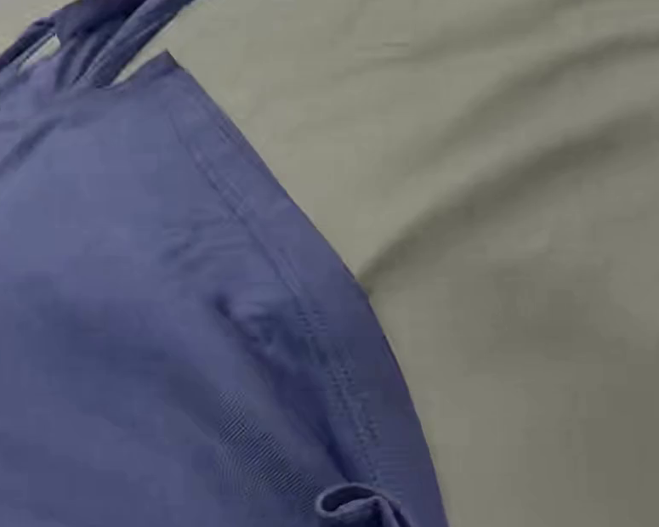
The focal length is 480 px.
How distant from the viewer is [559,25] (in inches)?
9.58

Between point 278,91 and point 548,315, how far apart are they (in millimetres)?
172

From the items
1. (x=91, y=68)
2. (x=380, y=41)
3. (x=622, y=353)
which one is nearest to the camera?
(x=622, y=353)

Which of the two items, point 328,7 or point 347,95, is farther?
point 328,7

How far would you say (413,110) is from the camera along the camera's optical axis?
20.6 cm

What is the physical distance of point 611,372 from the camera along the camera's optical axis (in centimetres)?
12.1

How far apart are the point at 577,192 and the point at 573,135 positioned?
0.035 metres

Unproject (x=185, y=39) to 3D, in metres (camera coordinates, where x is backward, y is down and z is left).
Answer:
(-0.314, -0.158, 0.101)

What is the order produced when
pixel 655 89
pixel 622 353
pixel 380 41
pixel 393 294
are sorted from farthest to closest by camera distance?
pixel 380 41
pixel 655 89
pixel 393 294
pixel 622 353

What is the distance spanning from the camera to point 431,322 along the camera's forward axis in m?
0.148

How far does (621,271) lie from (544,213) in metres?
0.034

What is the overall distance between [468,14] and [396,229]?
0.577ft

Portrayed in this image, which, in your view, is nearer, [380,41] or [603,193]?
[603,193]

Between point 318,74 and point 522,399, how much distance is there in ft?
0.618

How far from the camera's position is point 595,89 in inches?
7.87

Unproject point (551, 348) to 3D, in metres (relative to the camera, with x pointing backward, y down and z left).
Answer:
(-0.131, 0.023, -0.066)

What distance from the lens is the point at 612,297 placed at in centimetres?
13.5

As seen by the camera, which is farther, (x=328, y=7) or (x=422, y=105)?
(x=328, y=7)

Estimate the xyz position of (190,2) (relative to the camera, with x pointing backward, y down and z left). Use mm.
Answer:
(-364, -219, 118)

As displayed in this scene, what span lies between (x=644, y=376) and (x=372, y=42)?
21.6 cm

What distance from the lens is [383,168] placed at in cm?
18.7

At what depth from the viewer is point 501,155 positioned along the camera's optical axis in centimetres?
18.0

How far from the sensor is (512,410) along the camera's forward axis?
125mm
